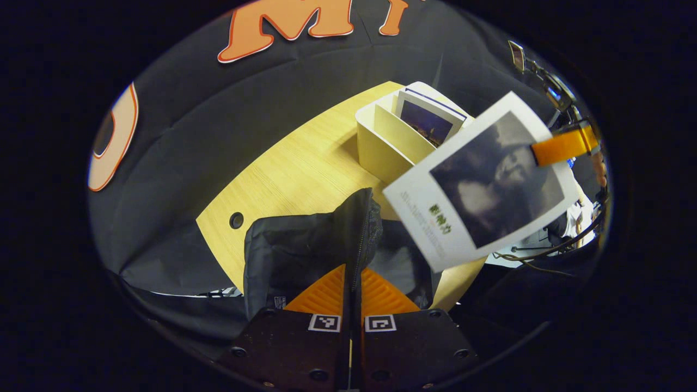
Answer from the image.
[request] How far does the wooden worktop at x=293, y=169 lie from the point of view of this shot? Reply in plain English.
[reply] Relative to the camera, the wooden worktop at x=293, y=169 sits at a depth of 52.7 cm.
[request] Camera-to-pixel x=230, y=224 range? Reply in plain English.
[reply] Looking through the camera, pixel x=230, y=224 is about 46.2 cm away.
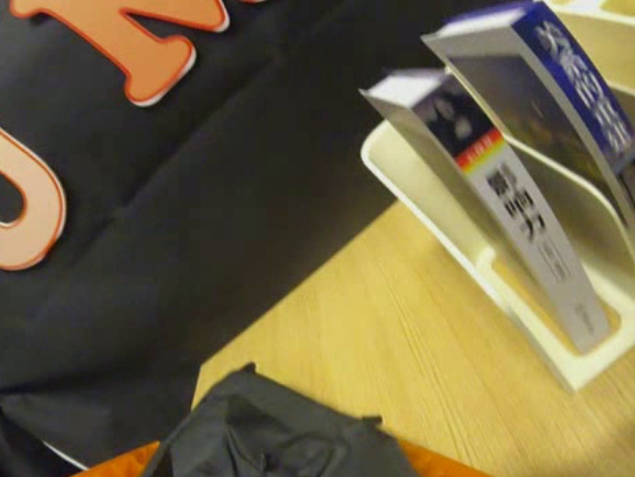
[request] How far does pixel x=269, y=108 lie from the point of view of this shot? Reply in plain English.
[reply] Relative to the camera, pixel x=269, y=108 sits at a depth of 60.6 cm.
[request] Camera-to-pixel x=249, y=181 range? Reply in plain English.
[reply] Looking through the camera, pixel x=249, y=181 is about 66.2 cm away.
